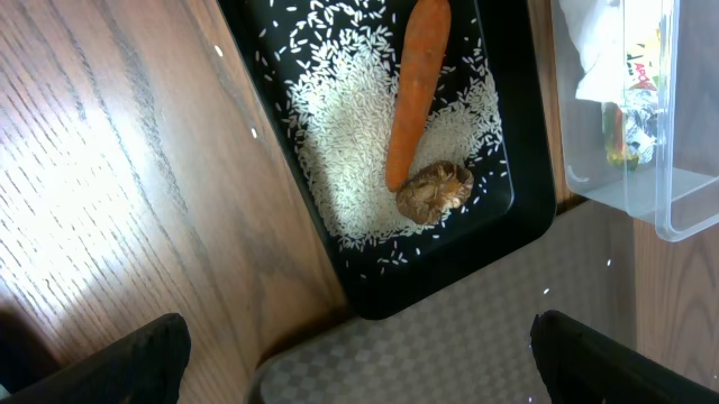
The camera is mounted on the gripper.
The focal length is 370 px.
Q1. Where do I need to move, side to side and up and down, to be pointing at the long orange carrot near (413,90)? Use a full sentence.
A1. Depth aside, aligning with the long orange carrot near (413,90) needs a move of 3.5 centimetres to the right and 3.2 centimetres up.

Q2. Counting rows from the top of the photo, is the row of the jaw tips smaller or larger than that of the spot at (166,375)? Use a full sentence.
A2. The row number is smaller for the jaw tips.

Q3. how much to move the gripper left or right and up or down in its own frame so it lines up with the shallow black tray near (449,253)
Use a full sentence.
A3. The in-plane displacement from the gripper axis to the shallow black tray near (449,253) amounts to 7.7 centimetres to the right and 10.8 centimetres down.

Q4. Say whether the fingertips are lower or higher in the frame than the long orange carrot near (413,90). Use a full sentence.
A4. In the frame, the fingertips appear lower than the long orange carrot near (413,90).

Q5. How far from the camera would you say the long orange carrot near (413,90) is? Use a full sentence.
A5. The distance from the camera to the long orange carrot near (413,90) is 24.7 centimetres.

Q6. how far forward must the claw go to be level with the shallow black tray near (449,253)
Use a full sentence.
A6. To be level with the shallow black tray near (449,253), the gripper must still advance 19.8 centimetres.

